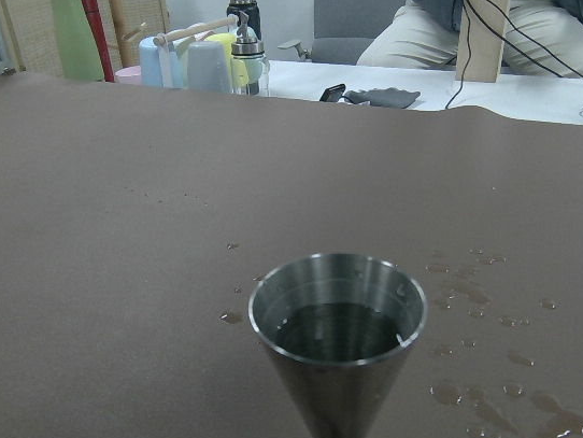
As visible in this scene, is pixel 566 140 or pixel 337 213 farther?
pixel 566 140

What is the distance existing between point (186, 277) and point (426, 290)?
0.534 ft

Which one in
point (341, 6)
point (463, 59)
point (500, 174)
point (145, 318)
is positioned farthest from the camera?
point (341, 6)

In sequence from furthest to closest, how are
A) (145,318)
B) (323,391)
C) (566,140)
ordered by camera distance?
(566,140)
(145,318)
(323,391)

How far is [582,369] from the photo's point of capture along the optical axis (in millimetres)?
257

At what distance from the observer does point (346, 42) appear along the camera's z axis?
7.596ft

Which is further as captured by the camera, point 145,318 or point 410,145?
point 410,145

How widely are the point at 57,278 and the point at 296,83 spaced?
954mm

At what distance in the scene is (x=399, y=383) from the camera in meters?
0.26

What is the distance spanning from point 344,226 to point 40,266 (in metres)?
0.23

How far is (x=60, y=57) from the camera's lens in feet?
3.04

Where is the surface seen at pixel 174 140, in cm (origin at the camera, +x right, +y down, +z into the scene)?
(-13.7, -9.2, 59.6)

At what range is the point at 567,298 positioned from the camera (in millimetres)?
307

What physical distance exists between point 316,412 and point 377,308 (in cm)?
3.5

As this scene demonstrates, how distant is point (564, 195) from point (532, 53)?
1.07 meters

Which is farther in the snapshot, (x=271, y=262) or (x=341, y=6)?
(x=341, y=6)

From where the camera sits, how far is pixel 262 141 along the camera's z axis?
0.58 meters

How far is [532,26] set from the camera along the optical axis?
135.6cm

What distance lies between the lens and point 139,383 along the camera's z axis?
0.868ft

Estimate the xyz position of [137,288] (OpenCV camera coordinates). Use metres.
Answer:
(-0.104, 0.047, 0.338)

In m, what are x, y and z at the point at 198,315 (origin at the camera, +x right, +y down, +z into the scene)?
(-0.058, 0.060, 0.310)

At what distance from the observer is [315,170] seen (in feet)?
1.64

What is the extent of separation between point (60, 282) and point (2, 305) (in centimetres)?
3.7
